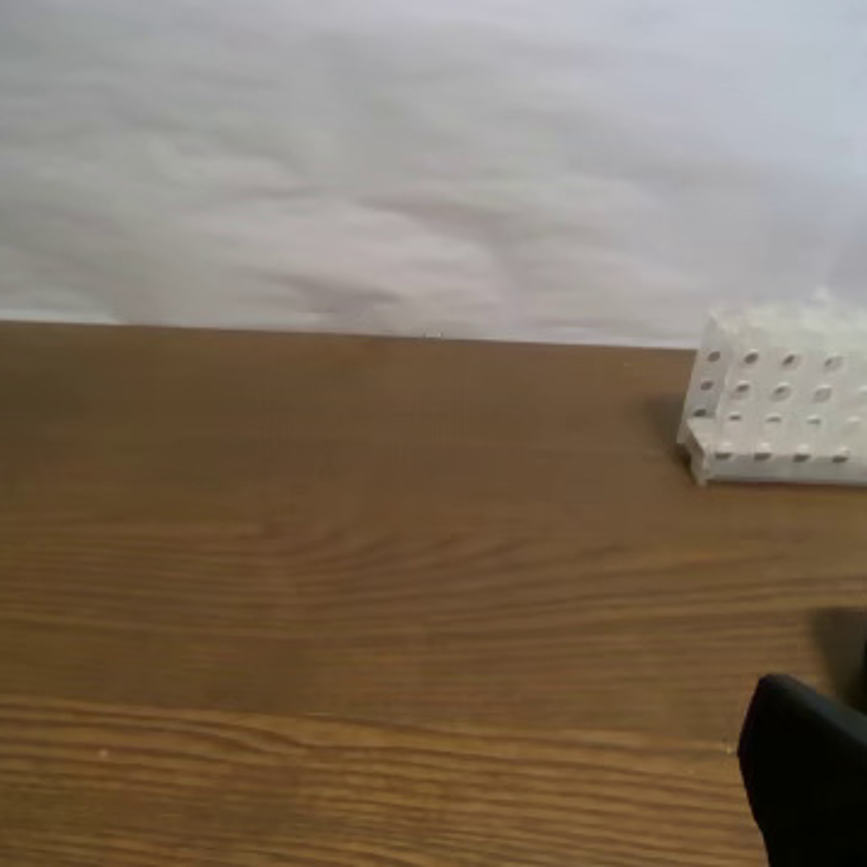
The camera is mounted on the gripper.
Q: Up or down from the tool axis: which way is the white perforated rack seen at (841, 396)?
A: Down
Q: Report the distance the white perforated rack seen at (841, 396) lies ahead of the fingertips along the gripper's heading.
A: 33.4 centimeters
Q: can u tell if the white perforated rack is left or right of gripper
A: Right
